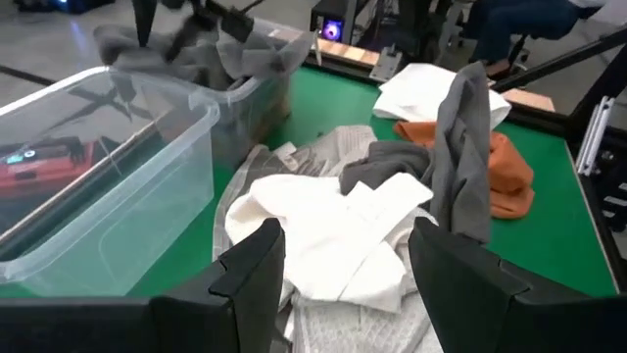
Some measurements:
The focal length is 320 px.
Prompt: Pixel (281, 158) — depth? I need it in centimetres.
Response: 49.4

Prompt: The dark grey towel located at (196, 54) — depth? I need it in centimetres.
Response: 44.8

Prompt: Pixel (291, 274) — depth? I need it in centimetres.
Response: 28.0

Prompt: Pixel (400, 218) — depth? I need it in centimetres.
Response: 28.0

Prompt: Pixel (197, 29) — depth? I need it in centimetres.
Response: 39.5

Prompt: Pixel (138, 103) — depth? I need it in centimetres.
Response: 42.3

